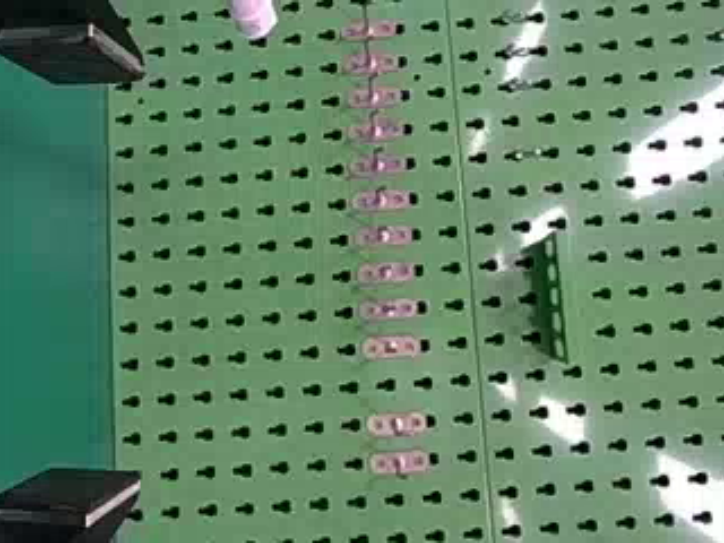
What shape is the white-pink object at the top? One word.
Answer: Cylinder
distance from camera to the spot at (279, 290)? Give it in centimetres. Just the number.
Answer: 67.6
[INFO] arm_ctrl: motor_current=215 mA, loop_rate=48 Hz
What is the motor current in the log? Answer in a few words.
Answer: 215 mA
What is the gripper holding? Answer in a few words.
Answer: Nothing, it's empty.
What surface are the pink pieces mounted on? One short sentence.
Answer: They are on a green board with rows of dark keyhole-shaped holes.
